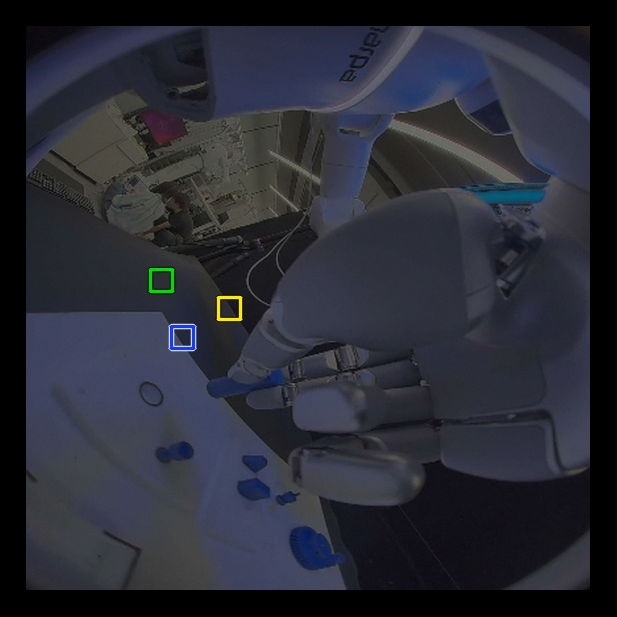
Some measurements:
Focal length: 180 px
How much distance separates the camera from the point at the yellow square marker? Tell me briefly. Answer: 594 millimeters, roughly.
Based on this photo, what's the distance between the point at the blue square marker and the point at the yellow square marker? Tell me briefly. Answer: Close to 379 millimeters.
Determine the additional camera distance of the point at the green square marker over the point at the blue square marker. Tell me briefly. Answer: Looks like 35 millimeters.
